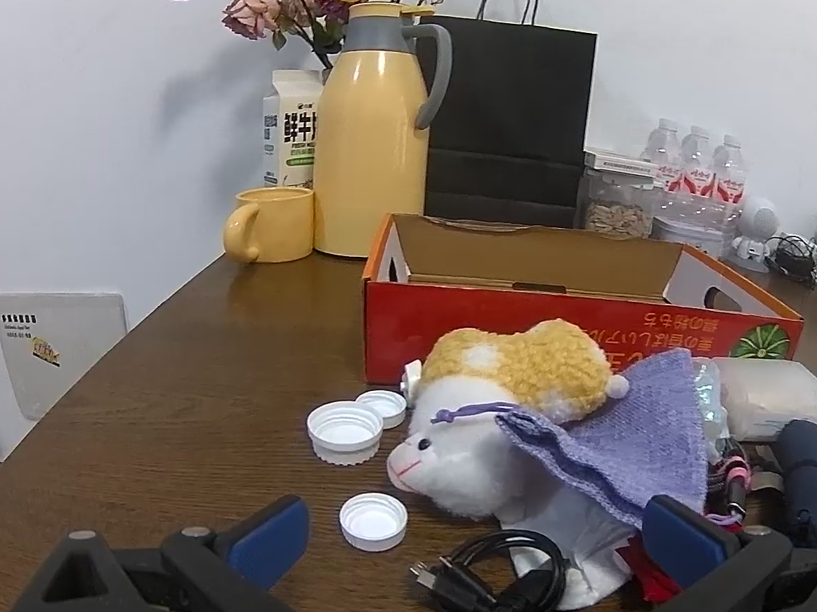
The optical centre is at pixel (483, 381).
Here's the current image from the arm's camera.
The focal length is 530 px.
Locate the plush toy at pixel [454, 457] in 3D relative to the camera. Output x, y, z in cm, where the axes are x forward, y left, z up. -> (21.9, 1.0, -3.7)
